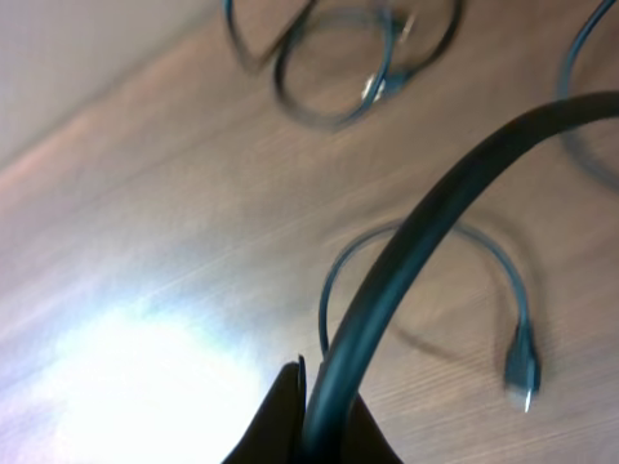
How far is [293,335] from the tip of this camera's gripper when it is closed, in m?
0.235

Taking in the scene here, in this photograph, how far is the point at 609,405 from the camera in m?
0.251

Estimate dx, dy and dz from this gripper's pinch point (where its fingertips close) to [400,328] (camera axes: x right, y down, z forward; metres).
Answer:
(0.064, 0.034, 0.204)

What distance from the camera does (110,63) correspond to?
0.401 m

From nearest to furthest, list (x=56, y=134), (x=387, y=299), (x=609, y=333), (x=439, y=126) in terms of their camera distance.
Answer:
1. (x=387, y=299)
2. (x=609, y=333)
3. (x=439, y=126)
4. (x=56, y=134)

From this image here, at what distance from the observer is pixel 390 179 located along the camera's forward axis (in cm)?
31.8

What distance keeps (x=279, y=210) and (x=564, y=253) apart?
208 mm

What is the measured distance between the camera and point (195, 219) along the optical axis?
0.370 metres

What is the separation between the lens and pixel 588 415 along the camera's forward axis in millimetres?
254

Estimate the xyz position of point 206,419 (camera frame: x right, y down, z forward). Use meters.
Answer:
(-0.083, 0.152, 0.339)

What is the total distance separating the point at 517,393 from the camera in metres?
0.269

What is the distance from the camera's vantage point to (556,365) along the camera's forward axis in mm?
264

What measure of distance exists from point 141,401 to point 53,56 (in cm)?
31.4

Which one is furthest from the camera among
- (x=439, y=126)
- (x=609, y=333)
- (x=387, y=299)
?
(x=439, y=126)

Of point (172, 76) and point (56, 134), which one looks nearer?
point (172, 76)

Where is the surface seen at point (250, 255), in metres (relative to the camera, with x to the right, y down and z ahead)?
(-0.048, 0.020, 0.347)

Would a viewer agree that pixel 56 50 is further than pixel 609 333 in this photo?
Yes

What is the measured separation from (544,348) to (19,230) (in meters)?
0.495

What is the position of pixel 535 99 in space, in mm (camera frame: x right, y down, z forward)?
(160, -94, 291)

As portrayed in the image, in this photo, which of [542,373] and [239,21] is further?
[239,21]

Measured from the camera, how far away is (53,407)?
1.287 ft

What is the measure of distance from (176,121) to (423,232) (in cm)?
37.0

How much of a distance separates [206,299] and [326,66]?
22.1 cm

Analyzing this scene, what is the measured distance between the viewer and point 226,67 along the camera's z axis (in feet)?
1.259

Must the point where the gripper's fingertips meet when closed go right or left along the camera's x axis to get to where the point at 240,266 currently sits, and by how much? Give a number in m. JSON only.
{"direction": "left", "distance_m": 0.058}

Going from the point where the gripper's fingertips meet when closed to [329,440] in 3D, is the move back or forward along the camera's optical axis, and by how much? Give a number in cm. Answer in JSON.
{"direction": "back", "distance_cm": 3.2}

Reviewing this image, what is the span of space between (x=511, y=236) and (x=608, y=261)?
0.059m
